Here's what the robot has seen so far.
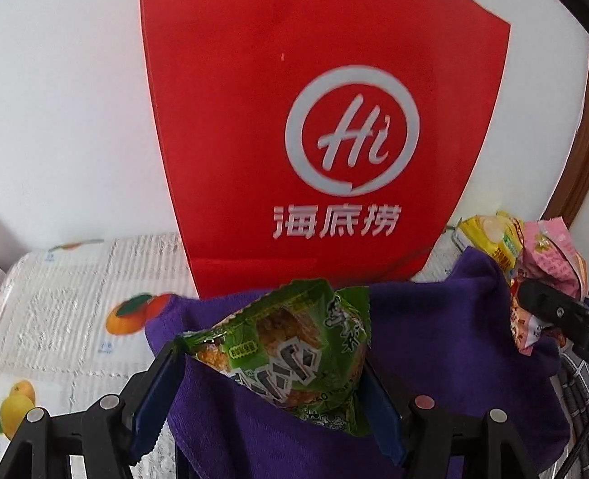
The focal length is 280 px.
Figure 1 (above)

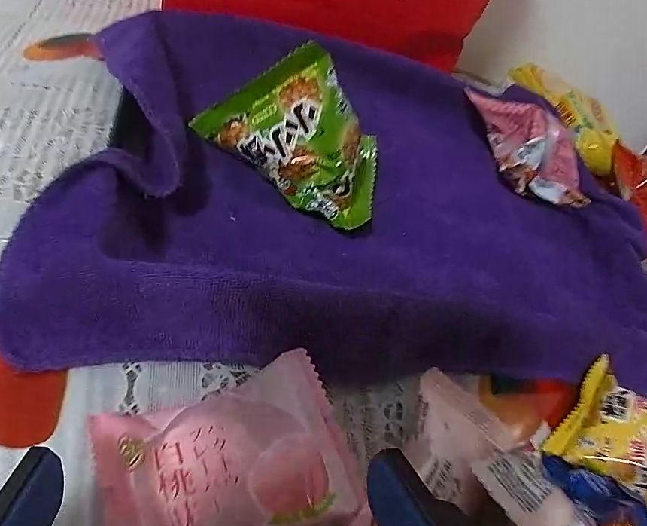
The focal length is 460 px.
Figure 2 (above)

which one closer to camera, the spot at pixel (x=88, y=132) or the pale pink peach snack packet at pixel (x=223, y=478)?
pale pink peach snack packet at pixel (x=223, y=478)

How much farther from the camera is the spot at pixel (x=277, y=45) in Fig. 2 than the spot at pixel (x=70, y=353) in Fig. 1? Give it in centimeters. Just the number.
9.9

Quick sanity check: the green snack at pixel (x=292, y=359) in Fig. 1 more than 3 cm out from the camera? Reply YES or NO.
YES

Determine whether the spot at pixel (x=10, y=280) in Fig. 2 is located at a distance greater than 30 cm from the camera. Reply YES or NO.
NO

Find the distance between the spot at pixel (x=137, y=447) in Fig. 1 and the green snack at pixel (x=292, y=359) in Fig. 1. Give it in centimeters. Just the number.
5.4

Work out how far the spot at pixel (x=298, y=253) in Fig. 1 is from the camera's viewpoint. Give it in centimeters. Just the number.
21.2

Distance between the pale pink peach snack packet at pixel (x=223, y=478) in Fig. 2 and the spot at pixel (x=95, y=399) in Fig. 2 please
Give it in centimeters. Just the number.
5.1

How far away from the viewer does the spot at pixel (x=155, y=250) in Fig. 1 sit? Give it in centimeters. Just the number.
28.0

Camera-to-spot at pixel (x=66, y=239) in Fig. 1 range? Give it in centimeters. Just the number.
27.4

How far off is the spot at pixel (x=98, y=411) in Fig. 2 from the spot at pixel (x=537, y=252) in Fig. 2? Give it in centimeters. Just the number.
26.1

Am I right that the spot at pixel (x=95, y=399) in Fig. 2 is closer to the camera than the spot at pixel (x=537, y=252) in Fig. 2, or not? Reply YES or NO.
YES

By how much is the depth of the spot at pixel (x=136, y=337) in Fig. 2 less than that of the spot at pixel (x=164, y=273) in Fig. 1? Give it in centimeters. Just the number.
12.4

